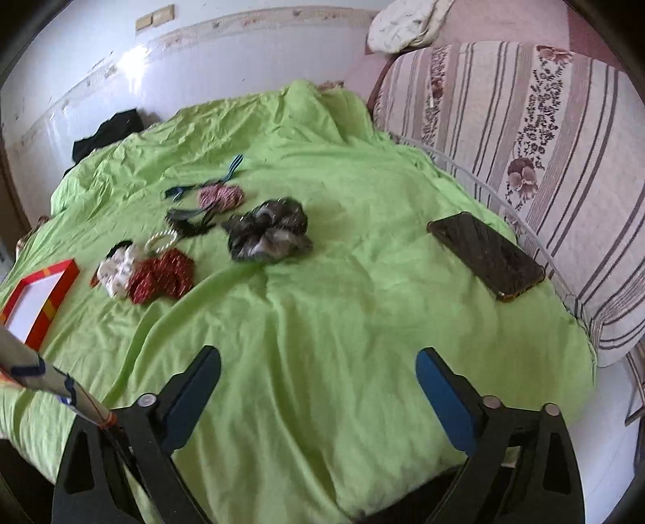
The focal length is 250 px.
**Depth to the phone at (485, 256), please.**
0.229 m

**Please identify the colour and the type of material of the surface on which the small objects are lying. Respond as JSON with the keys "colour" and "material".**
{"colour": "light green", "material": "fabric"}

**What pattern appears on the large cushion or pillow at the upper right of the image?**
It bears stripes together with a floral design.

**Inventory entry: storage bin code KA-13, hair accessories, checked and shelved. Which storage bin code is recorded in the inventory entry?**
The recorded storage bin code is KA-13.

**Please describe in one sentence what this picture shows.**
Several hair ties, a dark phone and a red-bordered white object rest on a wrinkled green cloth, with black gripper jaws in the foreground and a patterned cushion behind.

